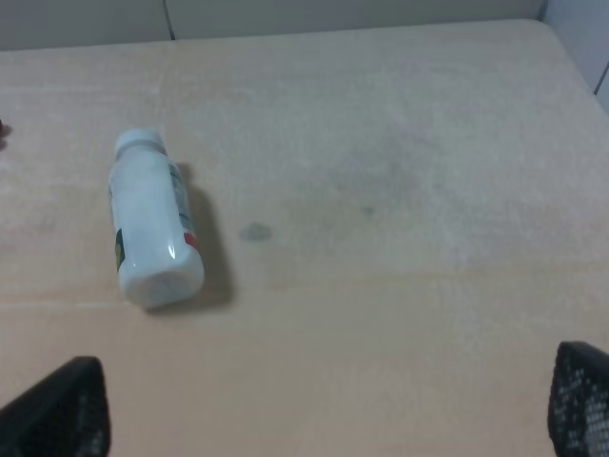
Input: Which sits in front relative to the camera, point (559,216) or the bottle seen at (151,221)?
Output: The bottle seen at (151,221).
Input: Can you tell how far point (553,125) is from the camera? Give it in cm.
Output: 55.2 centimetres.
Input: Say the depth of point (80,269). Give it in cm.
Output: 43.8 centimetres.
